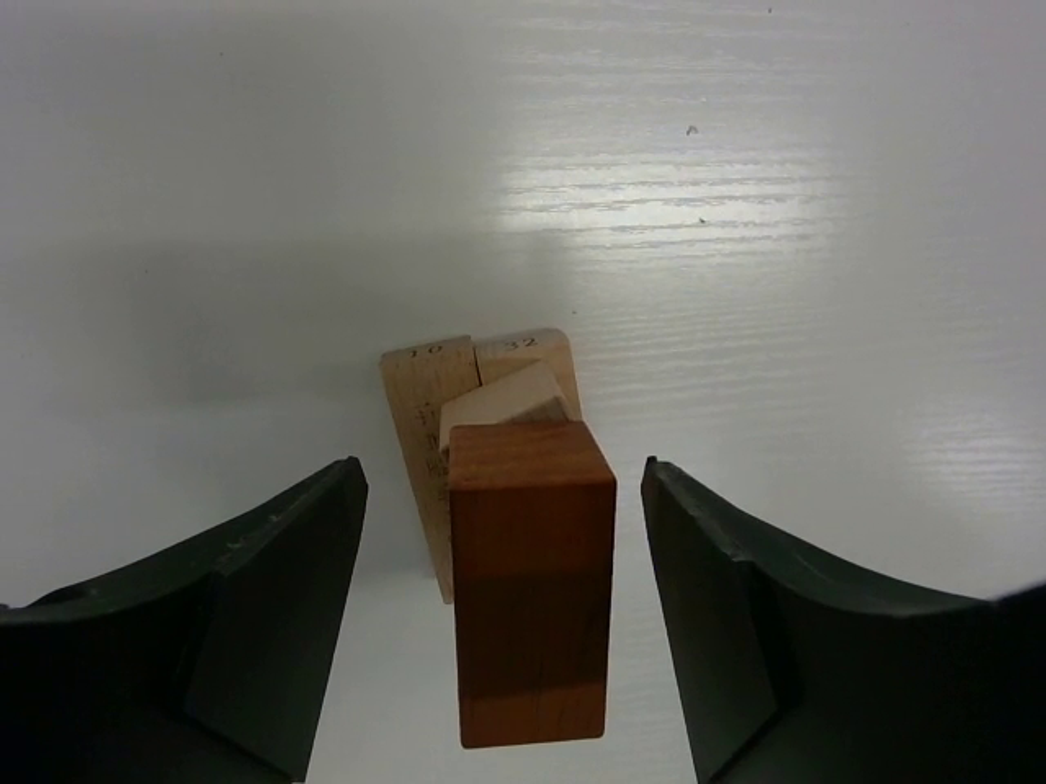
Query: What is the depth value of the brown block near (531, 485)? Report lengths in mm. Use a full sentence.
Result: Relative to the camera, the brown block near (531, 485) sits at a depth of 112 millimetres.
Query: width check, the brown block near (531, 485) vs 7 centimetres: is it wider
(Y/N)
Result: N
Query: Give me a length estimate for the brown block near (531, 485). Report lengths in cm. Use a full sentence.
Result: Measured along its longest side, the brown block near (531, 485) is about 6.4 centimetres.
